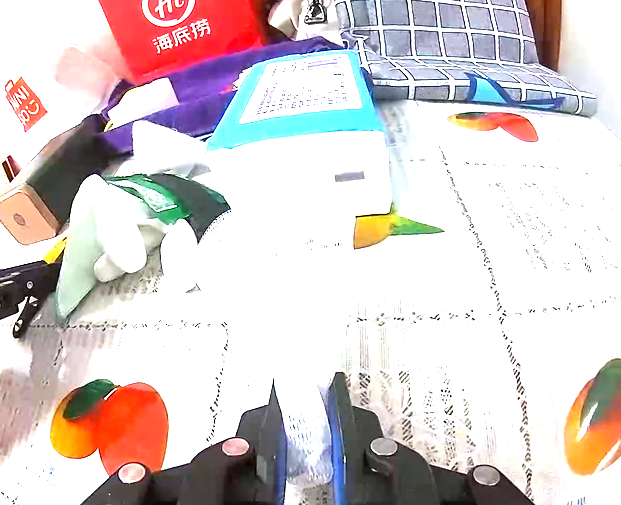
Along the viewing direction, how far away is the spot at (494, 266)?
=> 146 mm.
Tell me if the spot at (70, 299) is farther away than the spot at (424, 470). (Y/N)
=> Y.
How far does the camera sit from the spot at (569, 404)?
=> 93 mm.
